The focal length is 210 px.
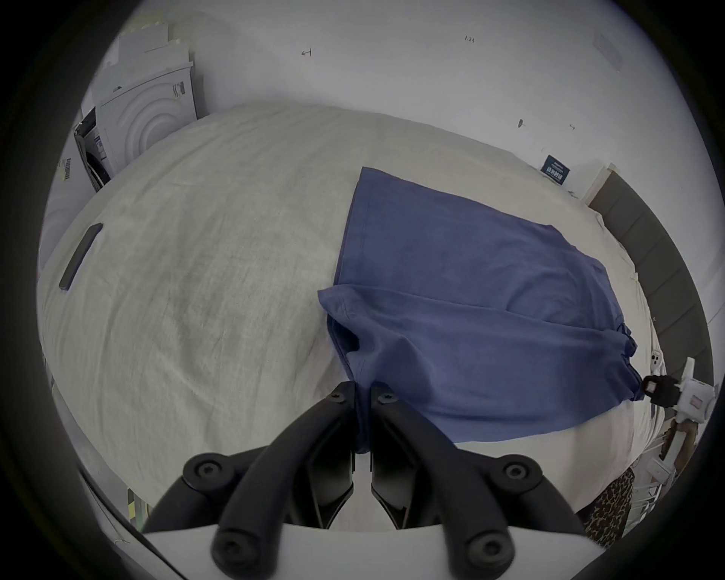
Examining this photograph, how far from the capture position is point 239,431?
0.409 ft

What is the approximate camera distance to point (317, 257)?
217 mm

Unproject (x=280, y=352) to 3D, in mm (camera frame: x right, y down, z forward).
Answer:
(-68, 51, 164)

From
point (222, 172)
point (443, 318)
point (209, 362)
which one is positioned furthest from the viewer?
point (222, 172)

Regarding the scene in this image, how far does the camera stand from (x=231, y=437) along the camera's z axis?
12.0 centimetres

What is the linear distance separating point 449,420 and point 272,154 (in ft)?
1.56

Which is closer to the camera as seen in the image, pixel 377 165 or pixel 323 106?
pixel 377 165

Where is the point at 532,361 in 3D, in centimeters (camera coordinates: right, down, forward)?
(18.4, 7.6, 17.6)

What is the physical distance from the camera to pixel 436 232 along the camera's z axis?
263 millimetres

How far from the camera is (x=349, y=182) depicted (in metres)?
0.29

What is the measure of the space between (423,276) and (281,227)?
0.17 metres

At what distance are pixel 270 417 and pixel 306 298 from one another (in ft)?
0.35

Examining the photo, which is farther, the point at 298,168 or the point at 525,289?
the point at 298,168

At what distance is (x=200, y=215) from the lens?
22.7cm

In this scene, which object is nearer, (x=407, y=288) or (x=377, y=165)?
(x=407, y=288)

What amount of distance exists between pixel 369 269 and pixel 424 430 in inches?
6.68

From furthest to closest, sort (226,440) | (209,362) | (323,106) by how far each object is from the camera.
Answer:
1. (323,106)
2. (209,362)
3. (226,440)

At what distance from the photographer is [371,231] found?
0.803ft

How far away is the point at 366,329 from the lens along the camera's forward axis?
0.487 ft

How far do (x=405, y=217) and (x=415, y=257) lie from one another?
0.07 metres

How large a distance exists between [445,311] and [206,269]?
0.821ft

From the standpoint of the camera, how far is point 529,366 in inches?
6.83

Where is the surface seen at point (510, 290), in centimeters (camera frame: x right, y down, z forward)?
(18.6, 0.0, 23.0)
